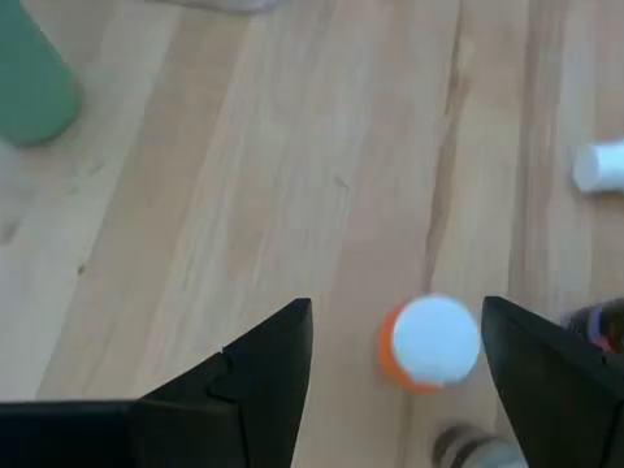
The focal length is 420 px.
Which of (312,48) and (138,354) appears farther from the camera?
(312,48)

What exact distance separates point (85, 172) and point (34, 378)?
118 millimetres

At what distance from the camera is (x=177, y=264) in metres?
0.243

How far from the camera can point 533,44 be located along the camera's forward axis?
0.269 meters

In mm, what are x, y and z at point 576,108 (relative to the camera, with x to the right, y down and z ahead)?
(169, -80, 252)

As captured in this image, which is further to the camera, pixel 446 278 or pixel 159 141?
pixel 159 141

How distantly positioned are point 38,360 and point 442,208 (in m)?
0.233

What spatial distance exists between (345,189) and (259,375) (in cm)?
19.0

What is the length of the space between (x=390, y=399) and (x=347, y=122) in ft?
0.535

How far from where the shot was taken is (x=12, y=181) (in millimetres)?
268

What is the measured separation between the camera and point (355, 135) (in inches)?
10.19

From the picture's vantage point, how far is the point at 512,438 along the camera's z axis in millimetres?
199

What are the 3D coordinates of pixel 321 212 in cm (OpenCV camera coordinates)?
(0.6, -1.2, 24.6)

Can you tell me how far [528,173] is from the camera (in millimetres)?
242

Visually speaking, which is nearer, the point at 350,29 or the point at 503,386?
the point at 503,386

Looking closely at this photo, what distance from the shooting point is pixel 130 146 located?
269mm

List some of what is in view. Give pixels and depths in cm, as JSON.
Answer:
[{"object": "orange bottle", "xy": [424, 343], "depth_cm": 12.4}]

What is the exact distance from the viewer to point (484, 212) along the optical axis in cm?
23.7
